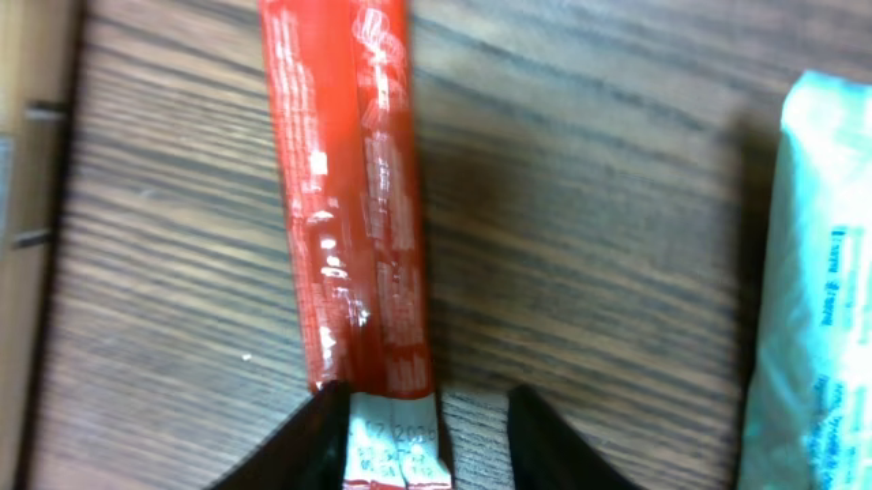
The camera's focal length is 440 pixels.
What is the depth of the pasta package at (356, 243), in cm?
9.7
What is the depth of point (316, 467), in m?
0.071
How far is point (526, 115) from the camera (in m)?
0.092
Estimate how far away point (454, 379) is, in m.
0.104
